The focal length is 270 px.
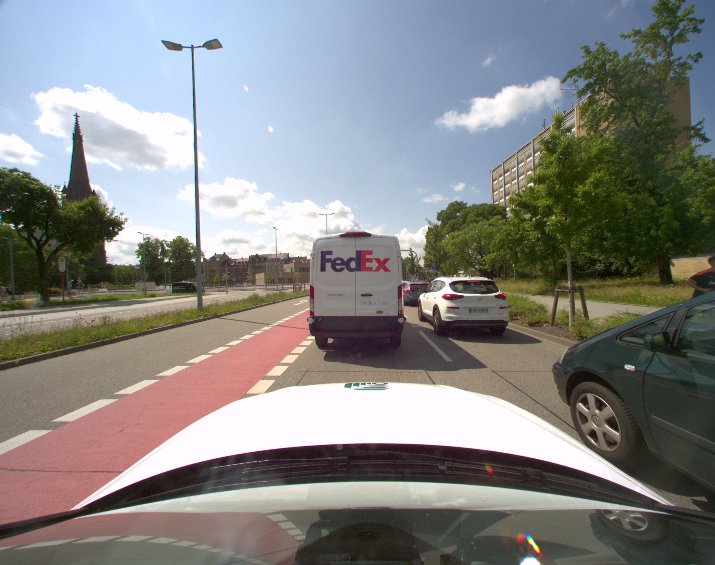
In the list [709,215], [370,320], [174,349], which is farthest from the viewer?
[709,215]

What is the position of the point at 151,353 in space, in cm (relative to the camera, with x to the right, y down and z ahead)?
(-458, 155, 582)

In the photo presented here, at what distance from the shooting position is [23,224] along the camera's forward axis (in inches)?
905

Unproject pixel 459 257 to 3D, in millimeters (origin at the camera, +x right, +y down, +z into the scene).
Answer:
(11386, -2738, 31214)

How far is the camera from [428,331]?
8.00m

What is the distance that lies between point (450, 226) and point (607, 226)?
47551 mm

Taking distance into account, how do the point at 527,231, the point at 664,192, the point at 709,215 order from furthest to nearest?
the point at 664,192, the point at 709,215, the point at 527,231

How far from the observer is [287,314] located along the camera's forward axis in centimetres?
1231

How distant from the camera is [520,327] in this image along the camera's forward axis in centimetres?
810

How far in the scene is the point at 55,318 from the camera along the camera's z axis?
14719 mm

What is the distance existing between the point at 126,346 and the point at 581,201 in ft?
38.1

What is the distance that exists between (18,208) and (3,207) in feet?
2.69

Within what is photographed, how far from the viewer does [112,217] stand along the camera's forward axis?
85.2 ft

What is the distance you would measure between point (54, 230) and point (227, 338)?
95.3 ft

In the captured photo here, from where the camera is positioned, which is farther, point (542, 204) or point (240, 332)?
point (240, 332)

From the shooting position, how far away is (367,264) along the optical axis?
546cm

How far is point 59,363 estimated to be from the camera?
5.14 metres

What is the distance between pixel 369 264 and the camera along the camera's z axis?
18.0 feet

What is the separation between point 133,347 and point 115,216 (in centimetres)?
2842

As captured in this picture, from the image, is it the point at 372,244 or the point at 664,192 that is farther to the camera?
the point at 664,192

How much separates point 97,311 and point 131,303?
4626mm

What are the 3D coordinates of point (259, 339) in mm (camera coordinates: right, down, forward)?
(-2754, 1561, 7186)
